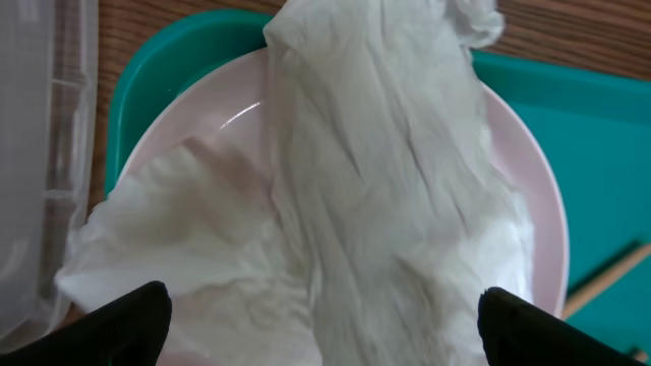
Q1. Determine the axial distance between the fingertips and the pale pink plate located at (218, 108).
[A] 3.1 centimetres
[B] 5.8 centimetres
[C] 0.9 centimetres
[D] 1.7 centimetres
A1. B

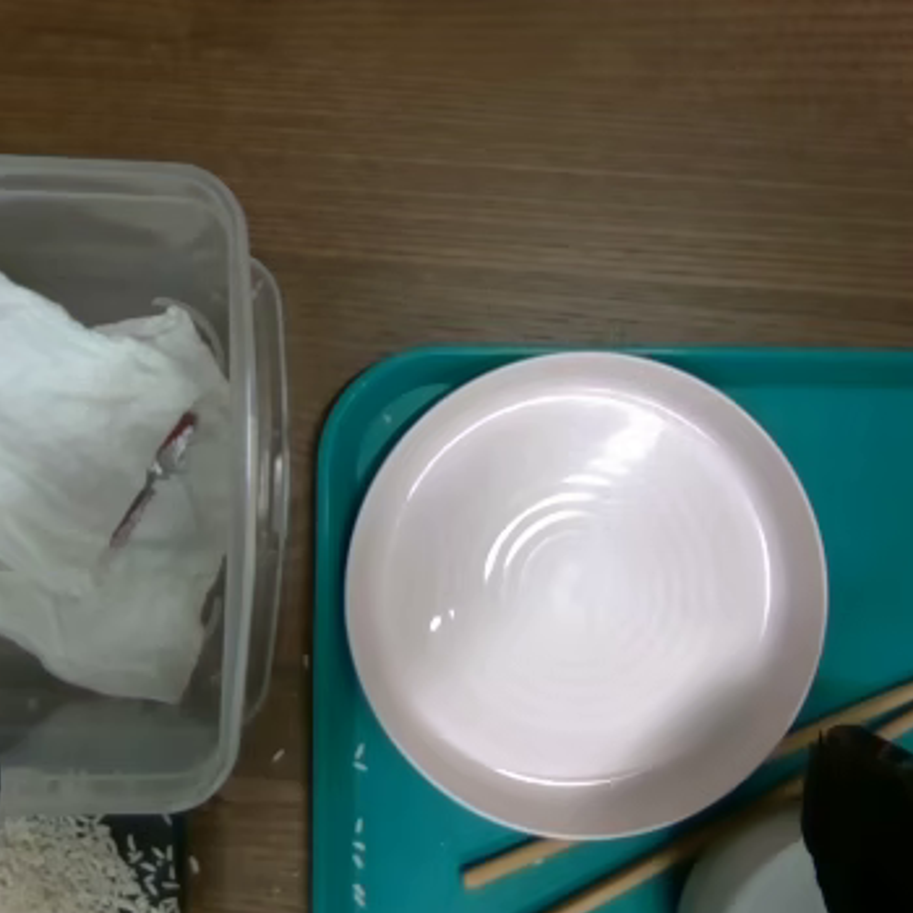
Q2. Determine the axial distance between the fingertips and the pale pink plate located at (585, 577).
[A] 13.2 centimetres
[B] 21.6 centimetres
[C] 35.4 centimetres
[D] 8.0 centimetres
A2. B

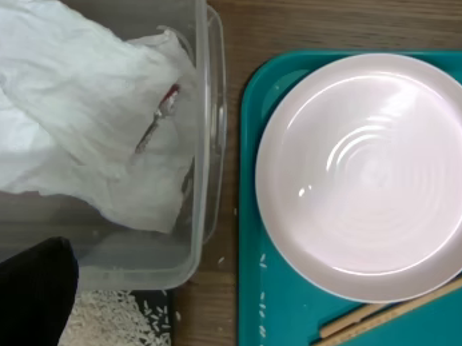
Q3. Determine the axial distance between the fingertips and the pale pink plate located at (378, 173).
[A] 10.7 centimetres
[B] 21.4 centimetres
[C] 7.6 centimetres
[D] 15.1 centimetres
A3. B

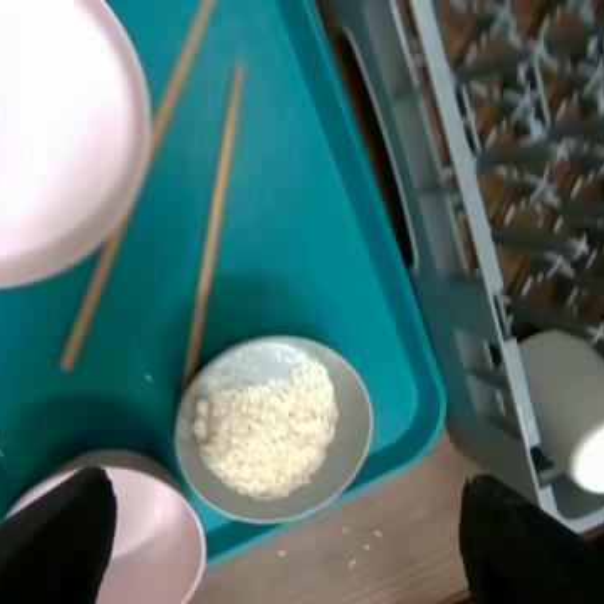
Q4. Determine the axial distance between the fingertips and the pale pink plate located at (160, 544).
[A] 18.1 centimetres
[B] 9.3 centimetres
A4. A

